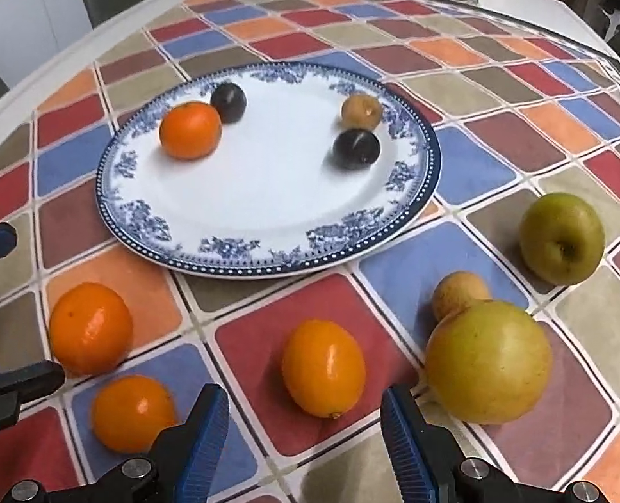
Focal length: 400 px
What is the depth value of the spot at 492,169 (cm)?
The spot at 492,169 sits about 24.8 centimetres away.
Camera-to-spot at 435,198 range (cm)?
Depth: 22.8 centimetres.
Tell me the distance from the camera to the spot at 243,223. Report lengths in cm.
Looks like 20.9 centimetres.
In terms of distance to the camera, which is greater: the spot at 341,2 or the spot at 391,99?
The spot at 341,2 is further.
